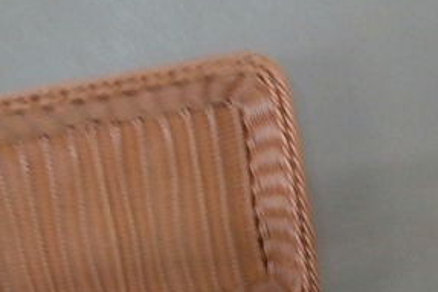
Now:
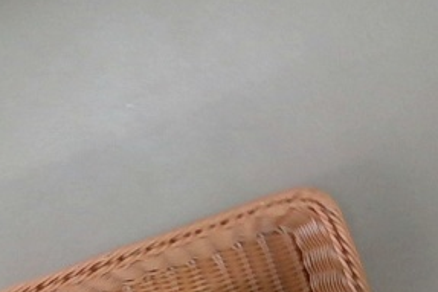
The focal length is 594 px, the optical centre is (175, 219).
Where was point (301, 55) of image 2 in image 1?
out of view
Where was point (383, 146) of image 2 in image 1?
[346, 39]
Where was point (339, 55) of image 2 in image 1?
out of view
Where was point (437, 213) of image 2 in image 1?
[386, 116]
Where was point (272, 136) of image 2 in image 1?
[238, 9]
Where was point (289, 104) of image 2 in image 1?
out of view
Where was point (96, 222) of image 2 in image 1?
[49, 65]
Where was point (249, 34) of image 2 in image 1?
out of view
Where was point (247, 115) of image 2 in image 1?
out of view
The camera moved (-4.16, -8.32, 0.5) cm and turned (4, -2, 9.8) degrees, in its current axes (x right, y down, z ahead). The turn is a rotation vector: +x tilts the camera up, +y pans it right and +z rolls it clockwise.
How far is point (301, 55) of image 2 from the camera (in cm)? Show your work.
In image 1: out of view, so can't triangulate
Depth by eye ≈ 51.6 cm
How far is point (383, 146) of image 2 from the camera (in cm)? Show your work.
In image 1: (346, 39)
Lens distortion: small
Without the rotation = (346, 39) rotated by (-4, 2, -9.8) degrees = (335, 54)
Disparity in y = 54 - 146 = -92 px
Pixels from centre = 54 - 219 = -165 px
Depth = (focal length * move down - pixels from centre * move ahead) / disparity = (594 * (-8.32) - (-165) * 0.5) / (-92) = (-4942.08 - (-82.5)) / (-92) = -4859.58 / (-92) = 52.8 cm
